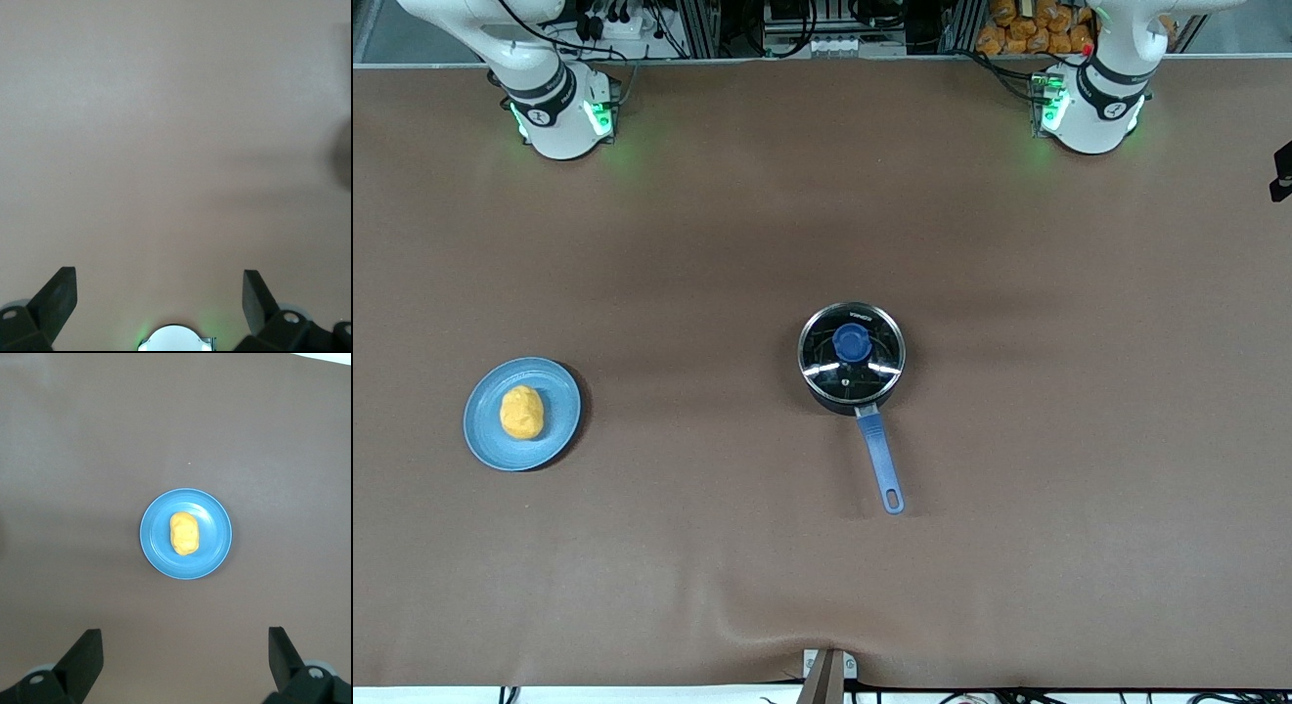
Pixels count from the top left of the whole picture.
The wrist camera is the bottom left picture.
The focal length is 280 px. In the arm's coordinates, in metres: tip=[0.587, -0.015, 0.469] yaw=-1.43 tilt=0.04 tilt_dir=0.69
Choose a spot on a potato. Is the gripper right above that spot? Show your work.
Potato: pixel (184, 533)
Where the gripper would land: (202, 539)
Gap right in the picture ≈ -0.035 m
Gap up in the picture ≈ 0.017 m
Picture right, in the arm's axes = (cos(yaw), sin(yaw)) = (cos(-1.43), sin(-1.43)) = (0.140, -0.990)
Picture up, in the arm's axes = (-sin(yaw), cos(yaw)) = (0.990, 0.140)
Move = gap right · picture right + gap up · picture up = -0.035 · (0.140, -0.990) + 0.017 · (0.990, 0.140) = (0.012, 0.037) m
Target = tip + move = (0.587, -0.015) + (0.012, 0.037) = (0.599, 0.022) m
Length of the move = √(0.012² + 0.037²) = 0.039 m
Lined up (within 0.02 m)? 0.039 ≥ 0.02, so no
